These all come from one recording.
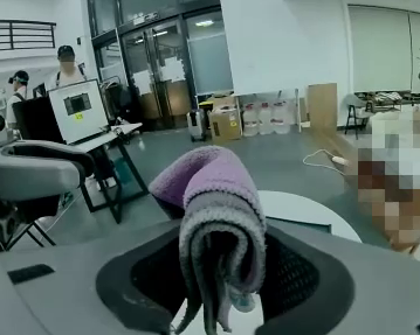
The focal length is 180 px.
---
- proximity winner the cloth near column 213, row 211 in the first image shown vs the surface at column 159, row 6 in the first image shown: the cloth near column 213, row 211 in the first image shown
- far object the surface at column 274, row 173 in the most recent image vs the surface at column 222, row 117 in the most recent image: the surface at column 222, row 117 in the most recent image
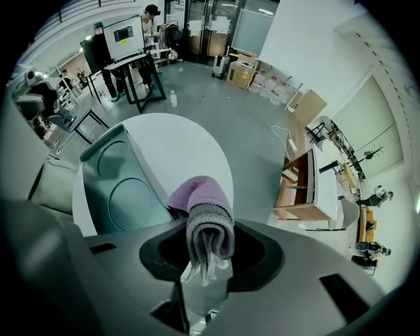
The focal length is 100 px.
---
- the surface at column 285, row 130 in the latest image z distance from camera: 140 cm
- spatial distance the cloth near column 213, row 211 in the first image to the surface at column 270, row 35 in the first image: 348 cm
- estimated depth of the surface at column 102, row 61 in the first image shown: 369 cm
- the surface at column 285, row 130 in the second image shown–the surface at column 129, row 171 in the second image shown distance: 198 cm
